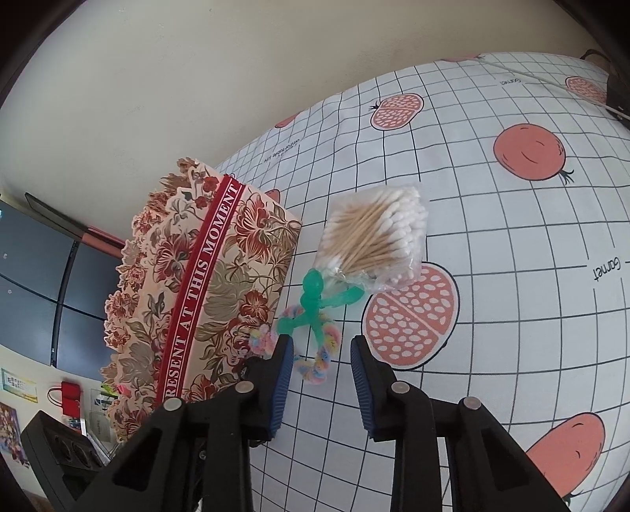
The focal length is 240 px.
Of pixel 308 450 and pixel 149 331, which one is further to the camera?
pixel 308 450

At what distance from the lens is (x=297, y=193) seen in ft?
0.826

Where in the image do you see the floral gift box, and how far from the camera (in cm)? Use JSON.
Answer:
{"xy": [205, 284], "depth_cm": 15.8}

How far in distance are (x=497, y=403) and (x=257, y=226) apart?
20.8cm

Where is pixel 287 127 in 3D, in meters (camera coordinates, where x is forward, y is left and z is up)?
(0.332, 0.051, 0.242)

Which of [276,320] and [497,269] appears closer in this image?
[497,269]

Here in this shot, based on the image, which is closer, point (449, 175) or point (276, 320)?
point (449, 175)

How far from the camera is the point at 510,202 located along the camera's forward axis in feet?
0.392

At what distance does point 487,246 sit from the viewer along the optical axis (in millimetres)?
124

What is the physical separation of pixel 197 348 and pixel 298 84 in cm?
43.5

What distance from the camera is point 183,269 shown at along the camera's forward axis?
0.146 meters

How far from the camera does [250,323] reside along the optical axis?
7.51 inches

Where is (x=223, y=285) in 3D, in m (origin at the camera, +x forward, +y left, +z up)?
(0.168, 0.070, -0.005)

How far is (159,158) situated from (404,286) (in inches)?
29.03

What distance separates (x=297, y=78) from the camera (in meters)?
0.316

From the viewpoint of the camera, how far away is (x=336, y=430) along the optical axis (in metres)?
0.144

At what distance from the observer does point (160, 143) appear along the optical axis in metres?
0.470

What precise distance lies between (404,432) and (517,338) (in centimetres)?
9.6
